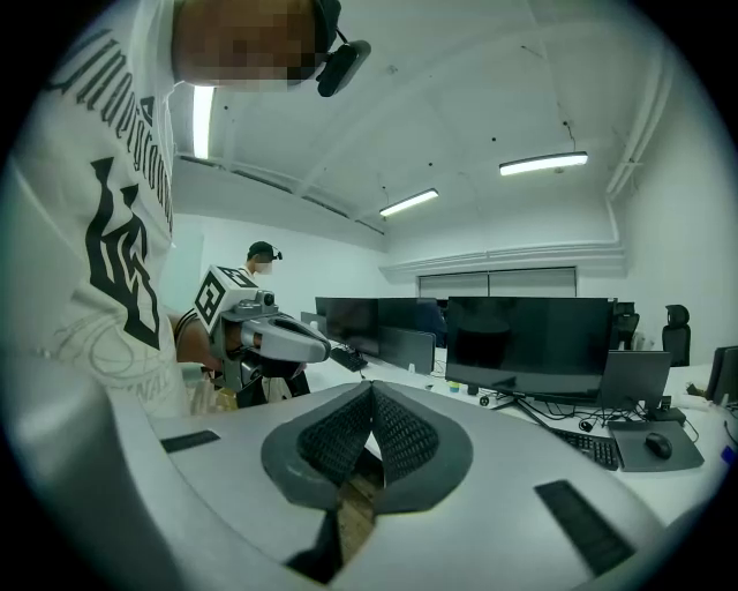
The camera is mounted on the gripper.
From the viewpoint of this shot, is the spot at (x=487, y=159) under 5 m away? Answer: Yes
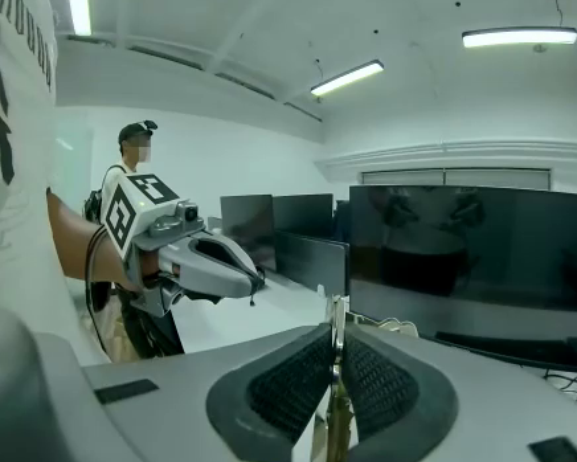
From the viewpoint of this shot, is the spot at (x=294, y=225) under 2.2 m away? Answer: Yes
